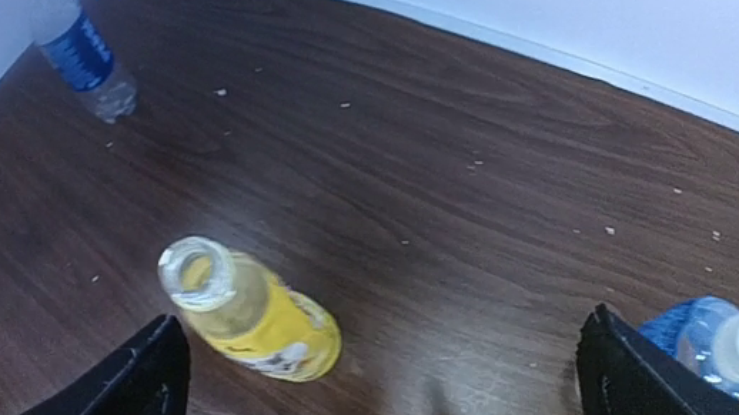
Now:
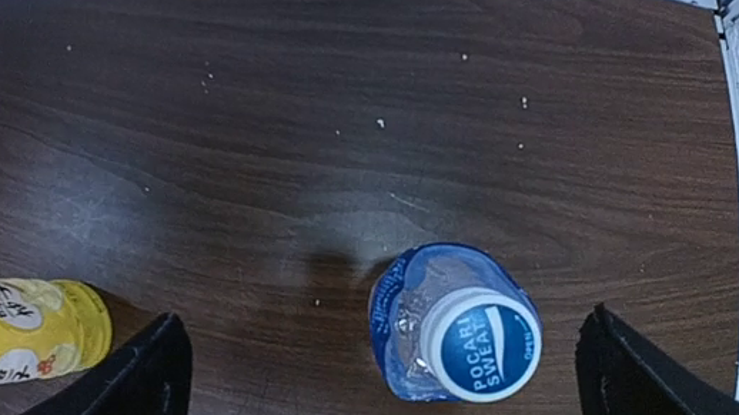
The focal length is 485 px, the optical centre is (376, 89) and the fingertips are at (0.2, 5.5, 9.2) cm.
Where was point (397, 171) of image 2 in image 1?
[616, 271]
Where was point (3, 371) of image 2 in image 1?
[281, 358]
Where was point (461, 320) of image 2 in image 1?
out of view
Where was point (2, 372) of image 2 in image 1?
[279, 359]
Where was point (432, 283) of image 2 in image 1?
[713, 315]
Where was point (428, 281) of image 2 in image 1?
[710, 314]
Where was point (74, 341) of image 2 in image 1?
[328, 351]
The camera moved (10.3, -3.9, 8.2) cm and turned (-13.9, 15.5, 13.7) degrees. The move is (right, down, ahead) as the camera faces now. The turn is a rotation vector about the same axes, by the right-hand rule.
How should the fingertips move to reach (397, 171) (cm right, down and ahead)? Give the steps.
Match in image 1: (616, 271)
Lens distortion: too large to triangulate
Depth ~ 34.1 cm
Right of the camera = (x - centre x) * depth / focal length = (397 - 376) * 34.1 / 485 = 1.5 cm
Down from the camera = (y - centre y) * depth / focal length = (171 - 89) * 34.1 / 485 = 5.8 cm
Offset = (right, down, depth) - fingertips = (1.5, 5.8, 34.1) - (0.2, 5.5, 9.2) = (1.3, 0.3, 24.9) cm
Between the fingers? no
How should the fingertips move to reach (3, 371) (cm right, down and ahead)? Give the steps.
Match in image 1: (281, 358)
Lens distortion: too large to triangulate
Depth ~ 16.7 cm
Right of the camera ~ -19.1 cm
Down from the camera ~ 14.5 cm
Offset = (right, down, depth) - fingertips = (-19.1, 14.5, 16.7) - (0.2, 5.5, 9.2) = (-19.3, 9.0, 7.5) cm
Between the fingers? no
